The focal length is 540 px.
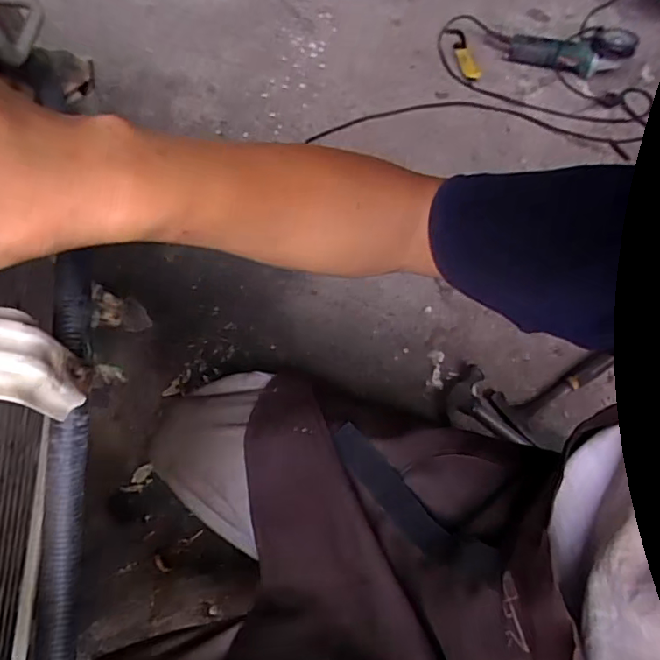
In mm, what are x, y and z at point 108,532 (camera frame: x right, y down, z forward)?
(-336, 308, 821)

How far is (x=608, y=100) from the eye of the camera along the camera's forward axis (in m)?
1.244

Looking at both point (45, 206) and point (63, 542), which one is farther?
point (63, 542)

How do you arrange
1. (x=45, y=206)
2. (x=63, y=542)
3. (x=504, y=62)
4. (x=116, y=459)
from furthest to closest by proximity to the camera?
(x=504, y=62)
(x=116, y=459)
(x=63, y=542)
(x=45, y=206)

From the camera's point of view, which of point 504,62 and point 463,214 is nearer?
point 463,214

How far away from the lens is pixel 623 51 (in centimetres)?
123.0

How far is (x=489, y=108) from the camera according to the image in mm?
1236

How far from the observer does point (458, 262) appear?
1.118 feet

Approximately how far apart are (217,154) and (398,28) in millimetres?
1294

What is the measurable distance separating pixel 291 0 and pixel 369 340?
3.309 feet

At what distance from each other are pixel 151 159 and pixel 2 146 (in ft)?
0.195

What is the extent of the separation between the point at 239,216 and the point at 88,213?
7.6cm

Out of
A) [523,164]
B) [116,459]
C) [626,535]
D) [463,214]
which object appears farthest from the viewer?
[523,164]

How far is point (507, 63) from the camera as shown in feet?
4.192

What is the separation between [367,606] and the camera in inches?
18.97

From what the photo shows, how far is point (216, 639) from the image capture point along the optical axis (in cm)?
51.3

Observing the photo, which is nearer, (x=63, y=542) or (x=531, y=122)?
(x=63, y=542)

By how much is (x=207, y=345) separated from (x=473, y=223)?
73.5 centimetres

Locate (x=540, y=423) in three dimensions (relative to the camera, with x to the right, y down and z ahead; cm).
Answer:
(34.2, 15.1, 87.7)

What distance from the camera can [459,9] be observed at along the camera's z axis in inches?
53.58

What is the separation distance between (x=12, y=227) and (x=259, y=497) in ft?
1.451

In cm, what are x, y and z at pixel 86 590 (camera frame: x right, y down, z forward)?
(-35.7, 38.2, 79.1)

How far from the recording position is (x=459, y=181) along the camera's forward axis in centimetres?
35.2
